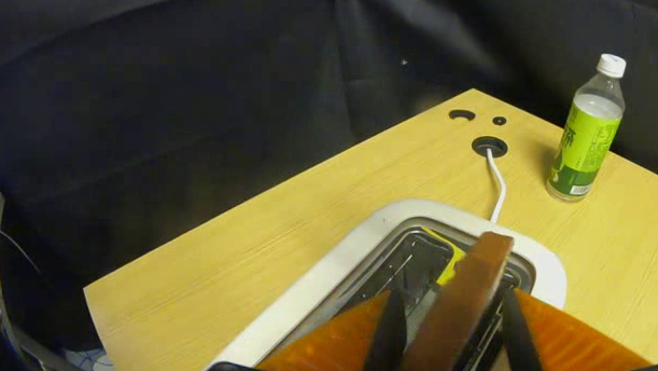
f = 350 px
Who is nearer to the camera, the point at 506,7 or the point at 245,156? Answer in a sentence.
It looks like the point at 506,7 is nearer.
